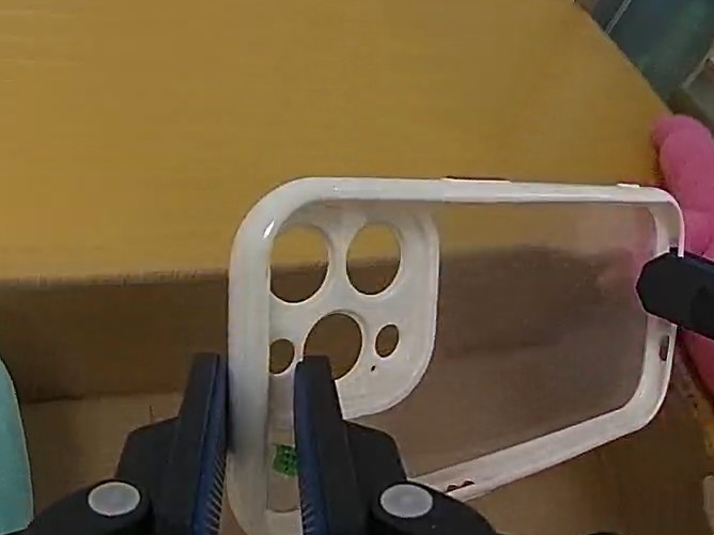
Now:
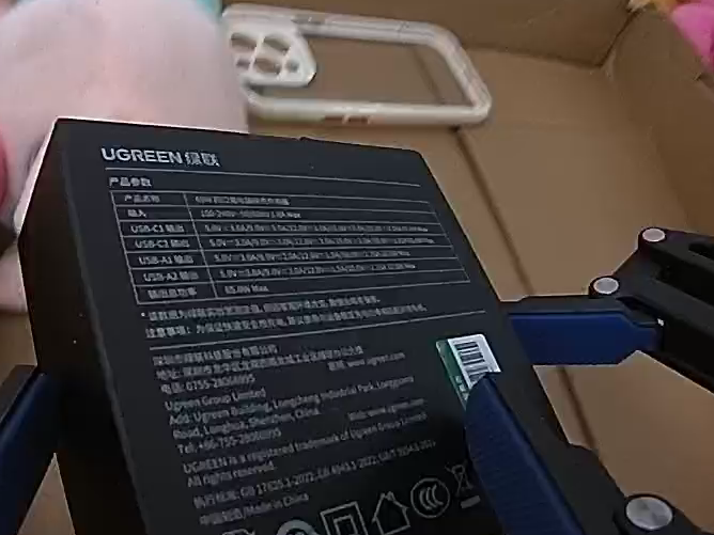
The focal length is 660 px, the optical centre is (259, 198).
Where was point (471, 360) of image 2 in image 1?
out of view
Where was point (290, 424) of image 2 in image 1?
out of view
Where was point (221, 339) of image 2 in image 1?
out of view
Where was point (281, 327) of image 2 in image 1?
out of view
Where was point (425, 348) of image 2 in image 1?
out of view
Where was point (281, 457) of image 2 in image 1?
out of view
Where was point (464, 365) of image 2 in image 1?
out of view
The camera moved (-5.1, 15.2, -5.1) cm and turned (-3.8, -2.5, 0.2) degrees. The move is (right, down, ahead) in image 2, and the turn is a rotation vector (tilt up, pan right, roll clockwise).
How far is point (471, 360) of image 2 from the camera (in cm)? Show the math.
Same point in image 1: out of view, so can't triangulate
Depth ≈ 12.5 cm
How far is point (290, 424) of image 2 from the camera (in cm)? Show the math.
Same point in image 1: out of view, so can't triangulate
Depth ≈ 10.1 cm
